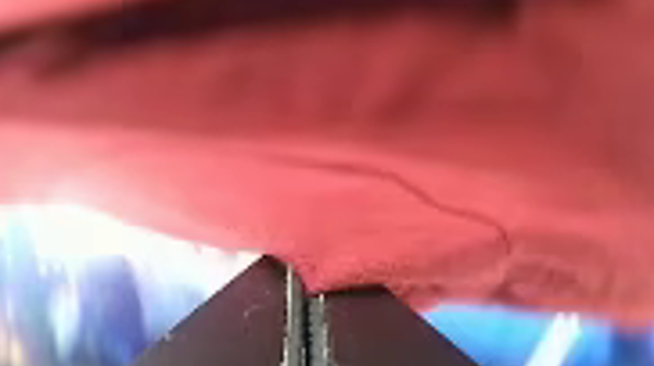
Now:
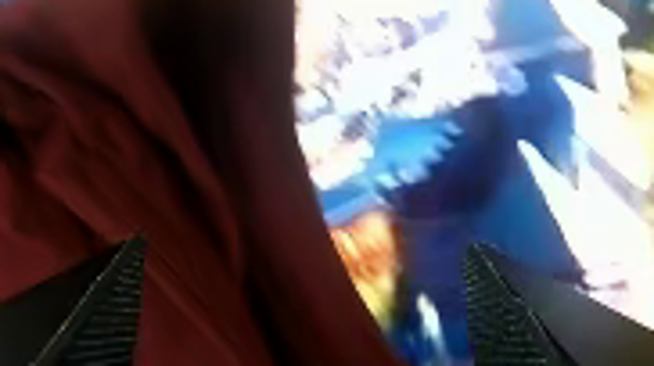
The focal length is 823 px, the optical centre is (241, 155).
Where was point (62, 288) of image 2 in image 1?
on the gripper
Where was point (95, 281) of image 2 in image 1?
on the gripper
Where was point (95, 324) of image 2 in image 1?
on the gripper
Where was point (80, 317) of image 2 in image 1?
on the gripper
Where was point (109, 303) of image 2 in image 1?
on the gripper
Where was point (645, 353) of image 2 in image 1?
on the gripper
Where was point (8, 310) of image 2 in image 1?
on the gripper
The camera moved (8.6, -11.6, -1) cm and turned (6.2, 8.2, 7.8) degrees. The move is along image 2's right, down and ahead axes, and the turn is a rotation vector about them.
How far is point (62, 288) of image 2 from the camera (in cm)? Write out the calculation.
In image 1: it moves with the camera, so can't triangulate
Estimated depth ≈ 14.6 cm
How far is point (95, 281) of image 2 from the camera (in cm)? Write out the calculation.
In image 1: it moves with the camera, so can't triangulate
Estimated depth ≈ 14.8 cm
